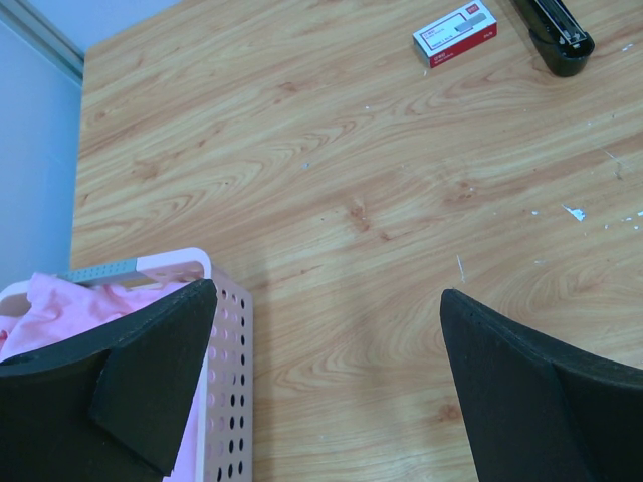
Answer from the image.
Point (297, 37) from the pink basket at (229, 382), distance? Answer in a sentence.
I get 38.2 cm.
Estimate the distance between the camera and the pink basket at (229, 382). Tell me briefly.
Maybe 27.7 cm.
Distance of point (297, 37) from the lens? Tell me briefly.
Roughly 45.2 cm from the viewpoint.
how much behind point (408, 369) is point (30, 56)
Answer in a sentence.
I'd say 23.3 cm.
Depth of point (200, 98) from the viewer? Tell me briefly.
46.5 cm from the camera.
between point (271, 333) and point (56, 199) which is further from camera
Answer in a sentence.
Point (56, 199) is more distant.
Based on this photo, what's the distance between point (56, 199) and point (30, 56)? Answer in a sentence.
I get 20.7 cm.
